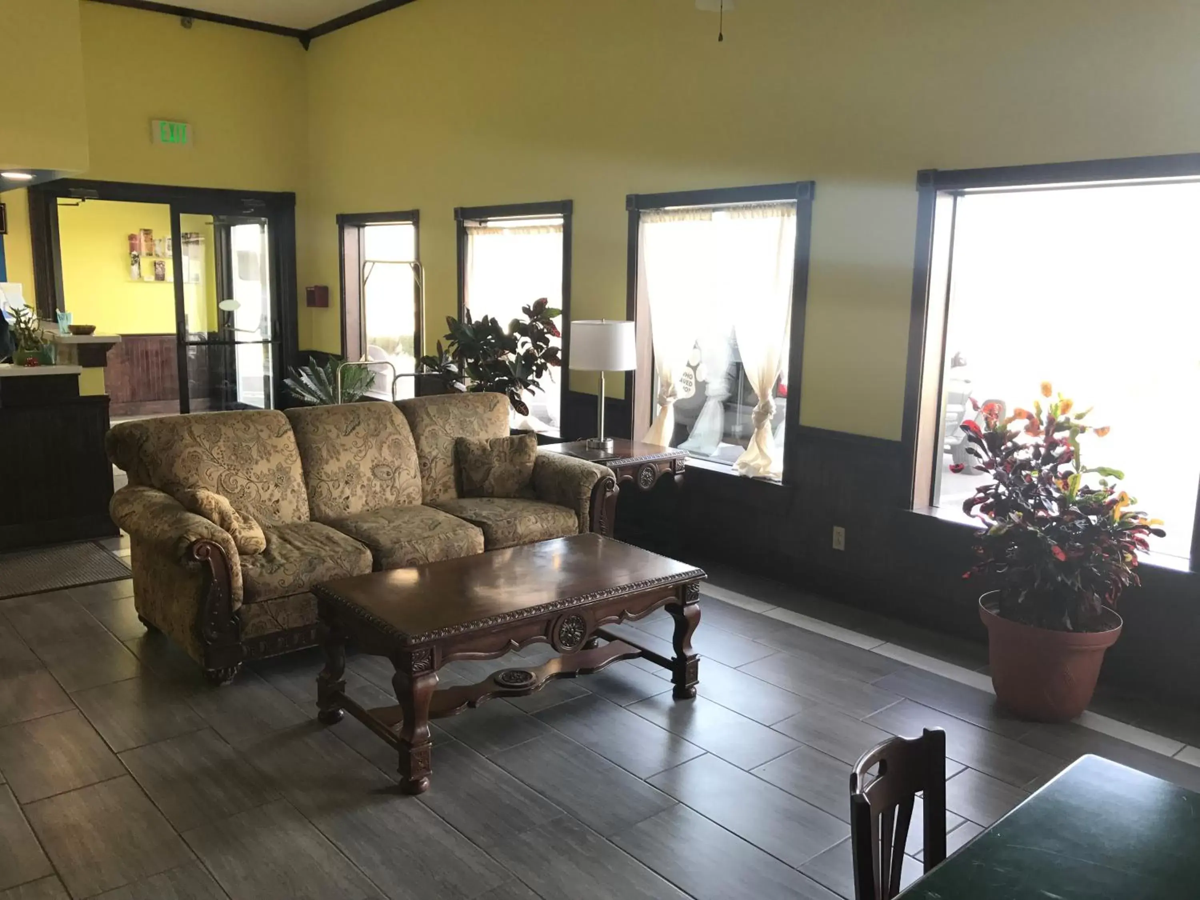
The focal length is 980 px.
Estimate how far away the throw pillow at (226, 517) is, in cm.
374.6
